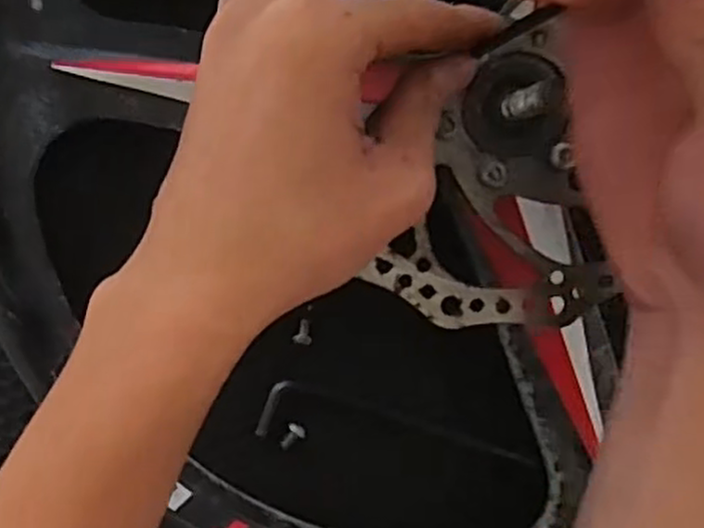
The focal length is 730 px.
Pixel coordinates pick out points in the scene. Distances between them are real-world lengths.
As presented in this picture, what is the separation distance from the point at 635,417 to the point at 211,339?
134 mm

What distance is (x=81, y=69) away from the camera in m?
0.282

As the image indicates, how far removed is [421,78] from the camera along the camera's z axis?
0.832 feet

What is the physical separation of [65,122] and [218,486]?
166 millimetres

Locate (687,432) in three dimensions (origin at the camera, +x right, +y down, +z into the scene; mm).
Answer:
(91, 50, 239)

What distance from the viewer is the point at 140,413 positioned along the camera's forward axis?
0.199 m

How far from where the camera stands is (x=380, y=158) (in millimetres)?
226

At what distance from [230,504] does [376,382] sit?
0.087 m

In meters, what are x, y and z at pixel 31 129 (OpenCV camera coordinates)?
(-0.132, -0.056, 0.281)

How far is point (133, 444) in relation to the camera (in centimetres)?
19.8

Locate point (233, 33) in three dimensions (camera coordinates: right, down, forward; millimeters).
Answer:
(-36, -65, 212)

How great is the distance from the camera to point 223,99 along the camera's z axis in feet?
0.693

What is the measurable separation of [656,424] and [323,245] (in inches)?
4.48

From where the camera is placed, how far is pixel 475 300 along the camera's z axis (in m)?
0.286

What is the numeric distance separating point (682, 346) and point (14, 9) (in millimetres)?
260

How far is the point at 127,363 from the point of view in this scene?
0.203m

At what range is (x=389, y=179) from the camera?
224 mm
